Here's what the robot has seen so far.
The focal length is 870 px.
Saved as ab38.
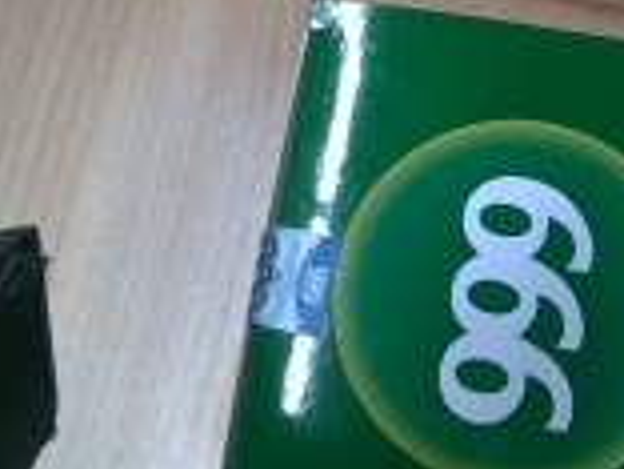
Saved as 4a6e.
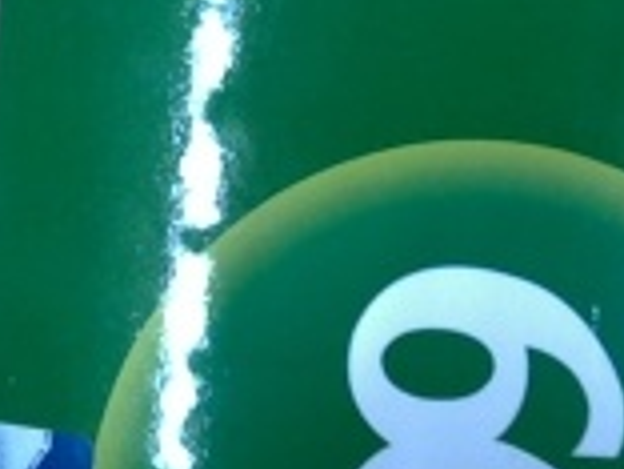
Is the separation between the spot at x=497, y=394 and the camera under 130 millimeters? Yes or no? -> Yes.
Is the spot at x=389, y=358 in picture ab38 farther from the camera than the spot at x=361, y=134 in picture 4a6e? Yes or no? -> Yes.
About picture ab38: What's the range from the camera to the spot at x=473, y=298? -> 128 millimeters.
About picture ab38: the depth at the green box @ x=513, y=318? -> 128 millimeters.
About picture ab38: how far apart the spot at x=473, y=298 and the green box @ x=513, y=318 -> 7 millimeters.
